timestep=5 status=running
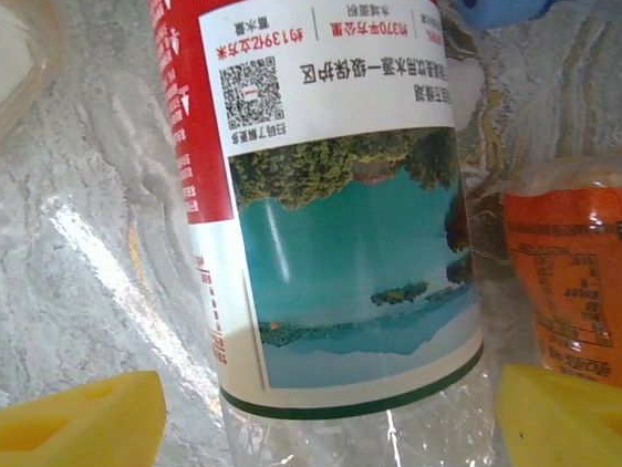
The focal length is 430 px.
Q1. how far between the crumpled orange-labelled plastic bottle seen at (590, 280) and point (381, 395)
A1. 2 inches

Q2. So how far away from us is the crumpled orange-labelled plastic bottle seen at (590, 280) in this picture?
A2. 3 inches

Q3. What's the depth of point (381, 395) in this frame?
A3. 3 inches

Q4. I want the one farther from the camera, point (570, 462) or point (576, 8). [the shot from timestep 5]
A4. Point (576, 8)

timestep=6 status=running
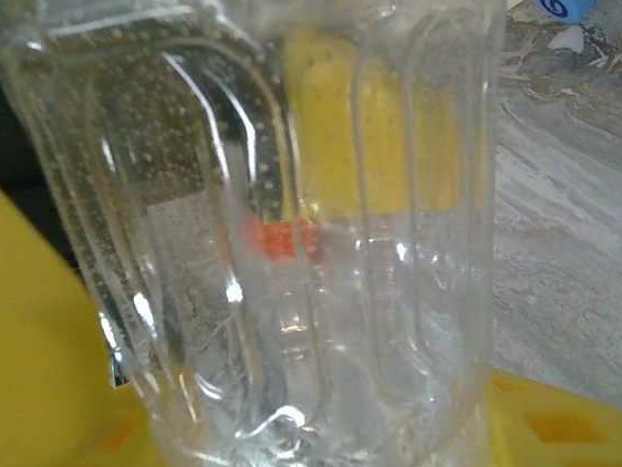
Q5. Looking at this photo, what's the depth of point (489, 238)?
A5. 10 inches

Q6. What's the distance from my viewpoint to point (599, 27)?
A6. 10 inches

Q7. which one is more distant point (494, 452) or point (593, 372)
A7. Point (593, 372)

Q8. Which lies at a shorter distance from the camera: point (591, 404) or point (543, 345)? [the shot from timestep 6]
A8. Point (591, 404)

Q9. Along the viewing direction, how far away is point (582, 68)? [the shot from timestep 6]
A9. 10 inches

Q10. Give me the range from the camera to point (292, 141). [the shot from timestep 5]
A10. 3 inches

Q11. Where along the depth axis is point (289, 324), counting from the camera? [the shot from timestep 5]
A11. 3 inches

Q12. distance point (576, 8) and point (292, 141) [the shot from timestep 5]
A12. 4 inches

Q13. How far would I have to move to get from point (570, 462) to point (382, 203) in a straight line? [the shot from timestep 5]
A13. 2 inches

